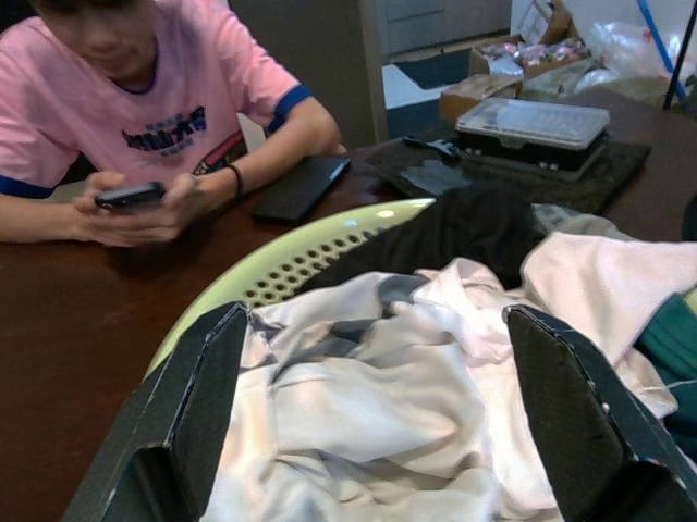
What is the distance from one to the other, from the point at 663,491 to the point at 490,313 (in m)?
0.217

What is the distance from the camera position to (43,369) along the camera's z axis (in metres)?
0.423

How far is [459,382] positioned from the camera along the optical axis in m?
0.219

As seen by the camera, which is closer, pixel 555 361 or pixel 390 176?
pixel 555 361

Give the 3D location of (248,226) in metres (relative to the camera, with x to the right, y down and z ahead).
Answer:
(-0.134, -0.039, 0.564)

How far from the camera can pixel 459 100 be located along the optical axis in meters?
1.556

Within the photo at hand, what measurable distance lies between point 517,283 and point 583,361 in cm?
23.4

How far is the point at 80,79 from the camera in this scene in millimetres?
626

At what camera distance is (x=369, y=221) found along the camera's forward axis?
1.347 ft

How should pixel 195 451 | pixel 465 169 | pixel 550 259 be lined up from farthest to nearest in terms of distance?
pixel 465 169, pixel 550 259, pixel 195 451

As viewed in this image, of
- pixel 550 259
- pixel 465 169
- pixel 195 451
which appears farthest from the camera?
pixel 465 169

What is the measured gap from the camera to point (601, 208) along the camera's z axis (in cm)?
46.7

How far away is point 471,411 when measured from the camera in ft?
0.686

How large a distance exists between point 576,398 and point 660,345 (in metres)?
0.186

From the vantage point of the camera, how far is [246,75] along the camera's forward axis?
27.62 inches

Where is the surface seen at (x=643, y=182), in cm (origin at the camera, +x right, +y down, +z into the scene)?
(32.8, -8.5, 50.0)

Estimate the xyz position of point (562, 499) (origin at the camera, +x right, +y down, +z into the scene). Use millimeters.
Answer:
(39, 45, 82)

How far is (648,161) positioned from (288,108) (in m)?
0.500

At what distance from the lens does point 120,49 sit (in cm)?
54.7

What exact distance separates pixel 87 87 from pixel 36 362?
41.1 cm

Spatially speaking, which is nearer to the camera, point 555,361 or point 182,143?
point 555,361

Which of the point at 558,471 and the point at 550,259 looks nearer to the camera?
the point at 558,471

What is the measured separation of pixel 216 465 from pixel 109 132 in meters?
0.734
